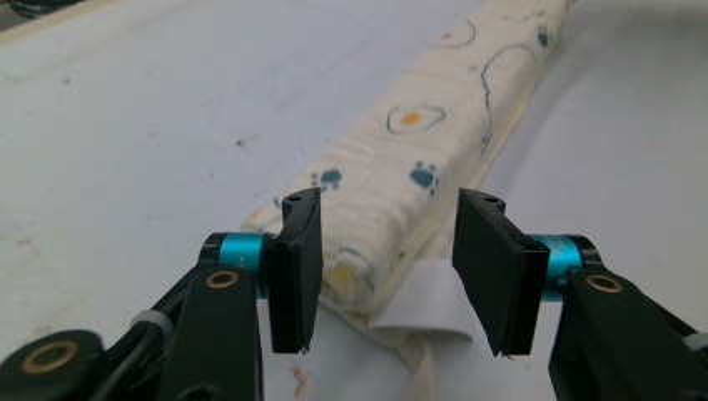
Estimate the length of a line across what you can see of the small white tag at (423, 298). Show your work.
Physical size ≈ 2.8 cm
Edge pixels: (420, 328), (427, 261)
Size in pixels = √((427 − 420)² + (328 − 261)²) = 67 px
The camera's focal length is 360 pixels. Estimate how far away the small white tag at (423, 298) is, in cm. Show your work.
Distance from the camera = focal length × physical size / size in pixels = 360 × 2.8 / 67 = 15.0 cm
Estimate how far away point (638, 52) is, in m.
0.29
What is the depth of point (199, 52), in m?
0.29
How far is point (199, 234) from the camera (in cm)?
17.7
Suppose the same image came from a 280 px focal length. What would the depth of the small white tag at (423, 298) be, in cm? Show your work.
Distance from the camera = focal length × physical size / size in pixels = 280 × 2.8 / 67 = 11.7 cm
